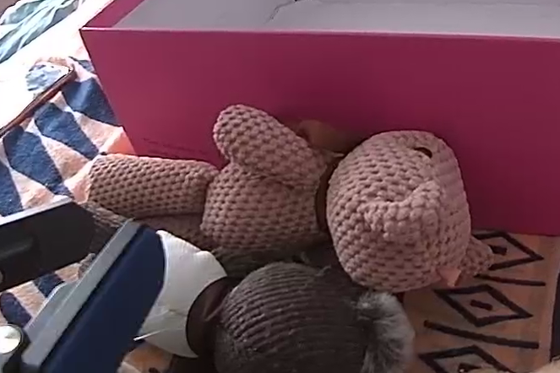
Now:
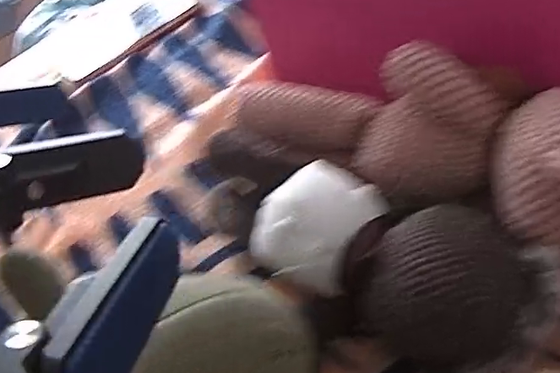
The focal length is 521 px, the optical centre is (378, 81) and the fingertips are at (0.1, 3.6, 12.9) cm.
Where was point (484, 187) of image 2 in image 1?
[325, 238]
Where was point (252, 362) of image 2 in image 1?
out of view
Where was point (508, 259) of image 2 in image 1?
[344, 309]
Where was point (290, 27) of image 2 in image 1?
[135, 97]
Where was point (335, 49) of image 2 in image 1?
[180, 114]
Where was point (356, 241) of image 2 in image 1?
[199, 304]
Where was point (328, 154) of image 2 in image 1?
[179, 218]
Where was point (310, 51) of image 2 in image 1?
[156, 119]
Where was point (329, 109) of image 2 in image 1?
[174, 175]
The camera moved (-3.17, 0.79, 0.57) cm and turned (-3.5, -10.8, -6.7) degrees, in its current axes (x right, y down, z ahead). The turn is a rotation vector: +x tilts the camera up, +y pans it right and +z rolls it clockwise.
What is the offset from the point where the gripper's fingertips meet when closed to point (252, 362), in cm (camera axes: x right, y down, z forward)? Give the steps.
Match in image 1: out of view, so can't triangulate
Depth by eye ≈ 12.5 cm
Right of the camera ≈ -3.4 cm
Down from the camera ≈ 7.7 cm
Offset = (right, down, depth) − fingertips = (-3.4, 7.7, 12.5) − (0.1, 3.6, 12.9) = (-3.5, 4.1, -0.4) cm
Between the fingers? no
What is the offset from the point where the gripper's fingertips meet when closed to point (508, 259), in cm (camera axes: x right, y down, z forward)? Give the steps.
Match in image 1: (344, 309)
Lens distortion: too large to triangulate
Depth by eye ≈ 15.8 cm
Right of the camera ≈ 4.2 cm
Down from the camera ≈ 5.8 cm
Offset = (right, down, depth) − fingertips = (4.2, 5.8, 15.8) − (0.1, 3.6, 12.9) = (4.1, 2.2, 2.9) cm
Between the fingers? no
